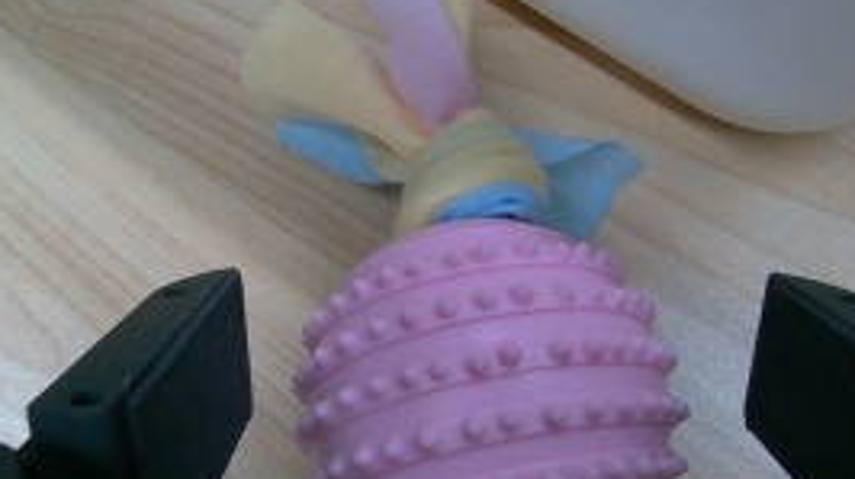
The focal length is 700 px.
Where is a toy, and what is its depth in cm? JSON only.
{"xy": [493, 416], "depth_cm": 8.3}
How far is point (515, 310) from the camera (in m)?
0.086
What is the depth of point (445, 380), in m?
0.082
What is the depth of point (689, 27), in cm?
12.6
